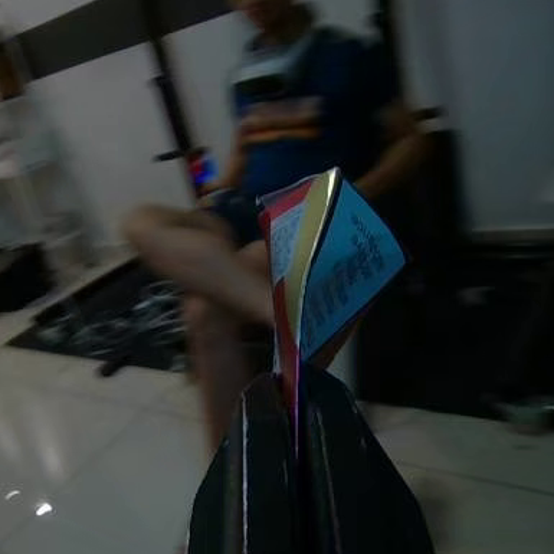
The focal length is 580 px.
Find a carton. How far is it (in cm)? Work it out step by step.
Position in the image: (323, 274)
Endpoints: (273, 292), (390, 281)
Size in pixels = √((390 - 273)² + (292 - 281)²) = 118 px
Actual size ≈ 2.5 cm
Distance from the camera = focal length × actual size / size in pixels = 580 × 2.5 / 118 = 12.3 cm
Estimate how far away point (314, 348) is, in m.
0.108
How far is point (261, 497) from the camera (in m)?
0.072
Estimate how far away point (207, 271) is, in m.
1.050
